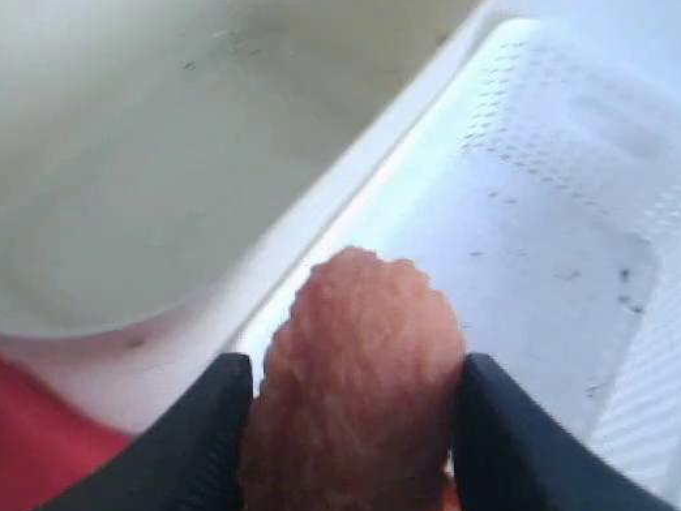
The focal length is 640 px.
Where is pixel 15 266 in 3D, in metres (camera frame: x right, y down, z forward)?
(-0.154, 0.005, 0.309)

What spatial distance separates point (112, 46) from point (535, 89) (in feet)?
0.703

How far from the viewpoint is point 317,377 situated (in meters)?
0.103

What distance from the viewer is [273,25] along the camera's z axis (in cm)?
38.0

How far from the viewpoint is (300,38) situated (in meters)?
0.377

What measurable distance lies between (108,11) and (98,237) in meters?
0.111

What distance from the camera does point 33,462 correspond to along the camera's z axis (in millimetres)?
266

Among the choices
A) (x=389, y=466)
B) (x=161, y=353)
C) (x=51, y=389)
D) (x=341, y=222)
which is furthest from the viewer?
(x=51, y=389)

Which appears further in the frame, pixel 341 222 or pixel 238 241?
pixel 238 241

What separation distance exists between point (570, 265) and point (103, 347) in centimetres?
24.8

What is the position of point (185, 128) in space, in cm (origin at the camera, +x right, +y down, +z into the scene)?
(-8.5, -7.0, 35.4)

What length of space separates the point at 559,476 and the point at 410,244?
25.7 centimetres

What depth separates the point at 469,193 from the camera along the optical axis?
1.148 feet

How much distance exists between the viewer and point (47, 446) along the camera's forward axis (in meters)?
0.267

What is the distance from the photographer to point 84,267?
312 mm

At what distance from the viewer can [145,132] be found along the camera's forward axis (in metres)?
0.351

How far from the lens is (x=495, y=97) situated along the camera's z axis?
32.8cm

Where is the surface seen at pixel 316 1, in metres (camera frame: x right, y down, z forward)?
(-0.013, -0.141, 0.352)

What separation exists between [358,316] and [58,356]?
0.310 feet

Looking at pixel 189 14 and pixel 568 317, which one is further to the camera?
pixel 189 14

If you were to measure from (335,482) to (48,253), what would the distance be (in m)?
0.276

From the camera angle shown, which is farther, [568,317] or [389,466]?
[568,317]

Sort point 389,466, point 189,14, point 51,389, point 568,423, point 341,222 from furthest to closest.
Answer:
point 189,14 → point 568,423 → point 51,389 → point 341,222 → point 389,466
